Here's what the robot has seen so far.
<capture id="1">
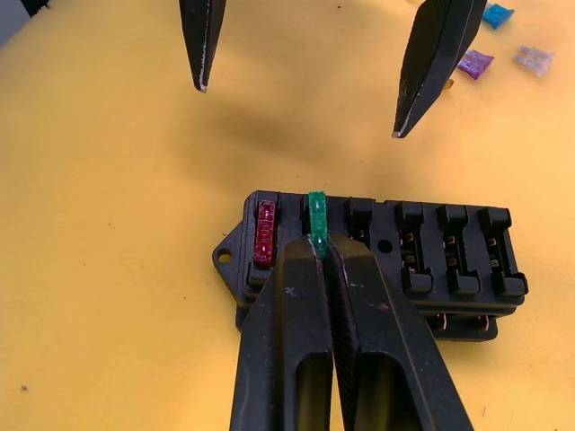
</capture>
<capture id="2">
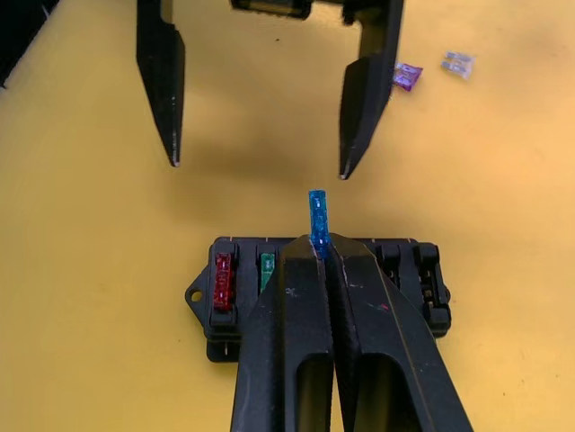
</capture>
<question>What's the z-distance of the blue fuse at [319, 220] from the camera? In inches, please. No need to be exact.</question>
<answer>4 inches</answer>
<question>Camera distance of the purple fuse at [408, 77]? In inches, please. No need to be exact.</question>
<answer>8 inches</answer>
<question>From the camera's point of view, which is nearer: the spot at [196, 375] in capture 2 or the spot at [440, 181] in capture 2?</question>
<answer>the spot at [196, 375] in capture 2</answer>
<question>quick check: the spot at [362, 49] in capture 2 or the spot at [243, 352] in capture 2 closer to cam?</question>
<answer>the spot at [243, 352] in capture 2</answer>
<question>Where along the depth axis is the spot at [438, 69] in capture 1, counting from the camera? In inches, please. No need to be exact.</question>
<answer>5 inches</answer>
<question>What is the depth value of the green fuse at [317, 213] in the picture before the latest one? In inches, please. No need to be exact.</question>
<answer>4 inches</answer>
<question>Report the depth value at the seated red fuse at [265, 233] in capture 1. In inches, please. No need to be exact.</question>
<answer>4 inches</answer>
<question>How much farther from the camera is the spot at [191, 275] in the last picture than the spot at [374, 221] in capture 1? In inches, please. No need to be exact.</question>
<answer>1 inch</answer>
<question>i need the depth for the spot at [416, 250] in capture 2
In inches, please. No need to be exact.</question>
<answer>6 inches</answer>
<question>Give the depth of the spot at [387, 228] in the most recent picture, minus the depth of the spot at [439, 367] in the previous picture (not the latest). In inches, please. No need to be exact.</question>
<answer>4 inches</answer>
